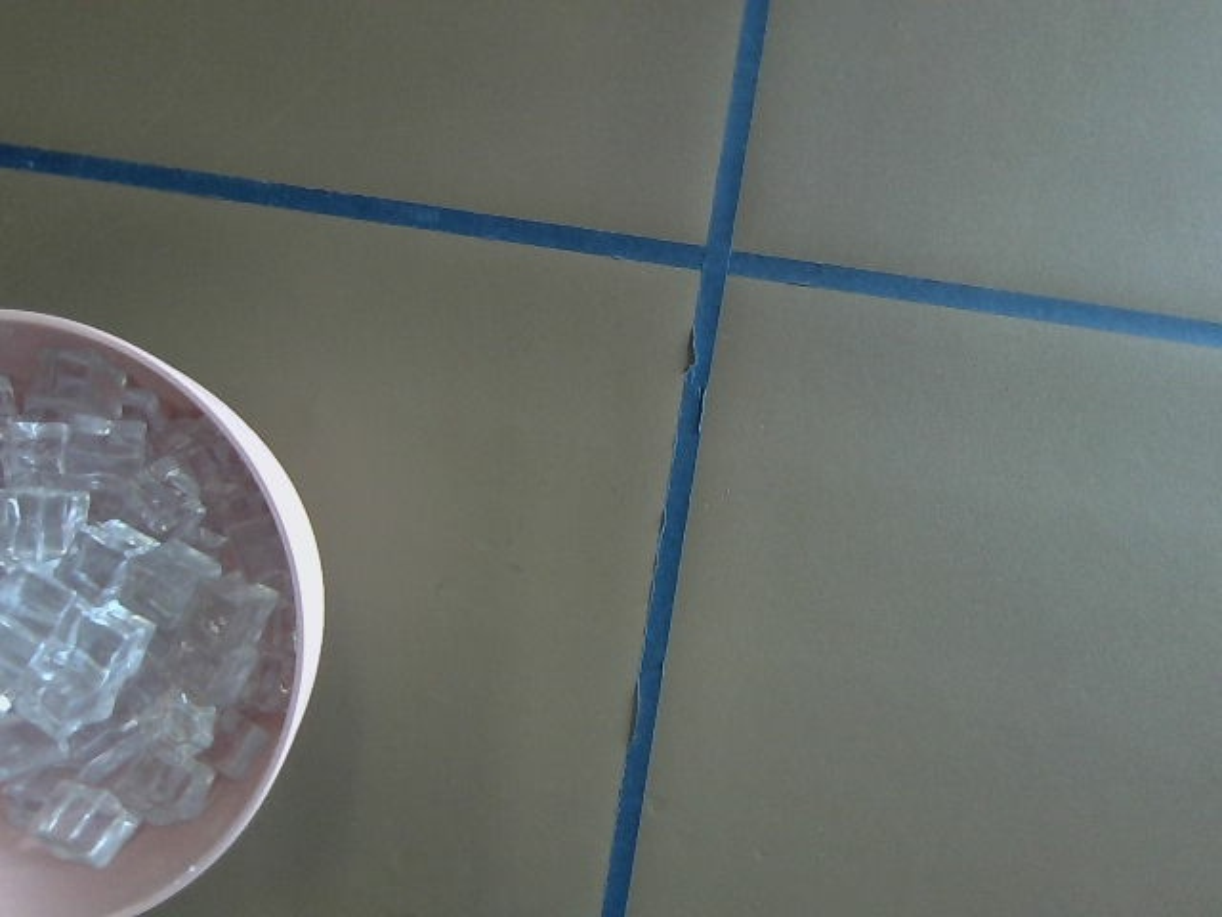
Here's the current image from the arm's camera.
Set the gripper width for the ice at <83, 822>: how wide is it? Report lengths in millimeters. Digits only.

32

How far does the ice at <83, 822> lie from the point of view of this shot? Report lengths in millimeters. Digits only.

313

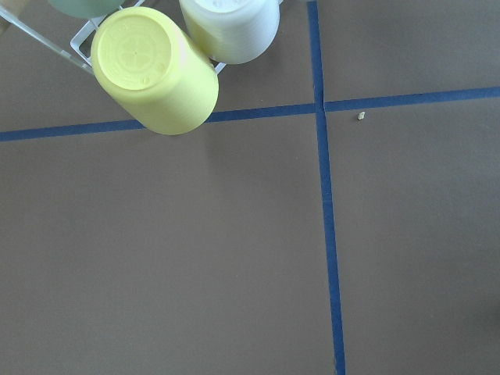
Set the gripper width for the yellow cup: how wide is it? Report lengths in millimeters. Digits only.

58

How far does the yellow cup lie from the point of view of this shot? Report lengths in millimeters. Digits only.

209

